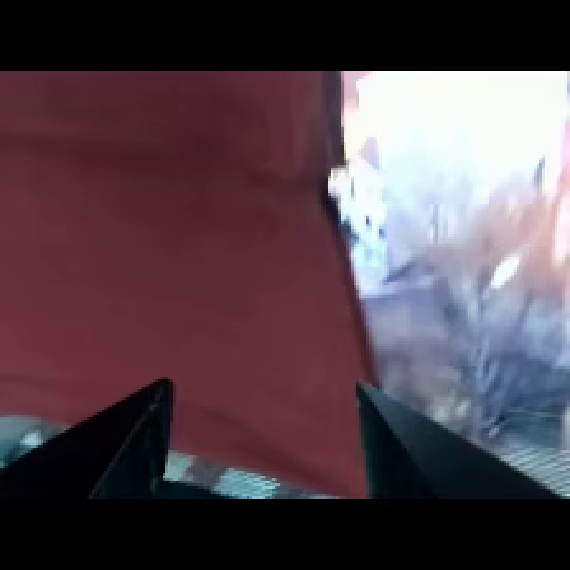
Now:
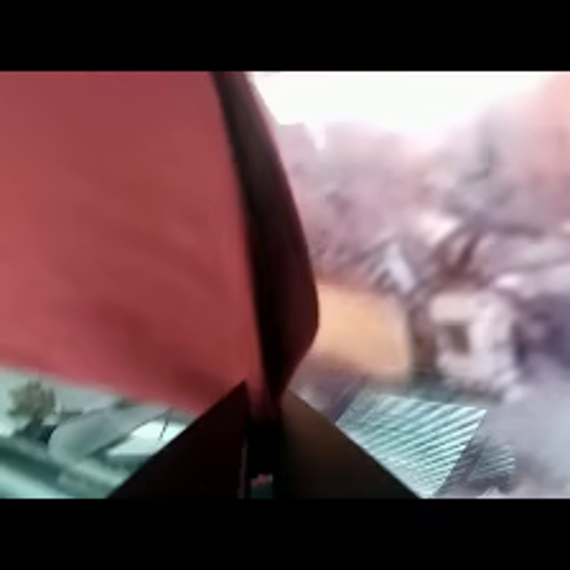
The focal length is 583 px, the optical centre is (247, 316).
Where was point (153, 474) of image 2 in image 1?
on the gripper
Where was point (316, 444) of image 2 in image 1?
on the gripper
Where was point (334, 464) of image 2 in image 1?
on the gripper
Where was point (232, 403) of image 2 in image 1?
on the gripper
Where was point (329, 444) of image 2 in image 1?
on the gripper
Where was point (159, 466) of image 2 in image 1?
on the gripper
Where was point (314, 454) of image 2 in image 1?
on the gripper
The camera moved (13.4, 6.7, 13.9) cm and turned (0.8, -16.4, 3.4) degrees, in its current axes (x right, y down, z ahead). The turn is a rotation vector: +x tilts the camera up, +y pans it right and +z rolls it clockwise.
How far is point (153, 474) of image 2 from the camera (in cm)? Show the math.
In image 1: it moves with the camera, so can't triangulate
Estimated depth ≈ 10.6 cm
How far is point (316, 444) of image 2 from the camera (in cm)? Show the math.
In image 1: it moves with the camera, so can't triangulate
Estimated depth ≈ 12.1 cm
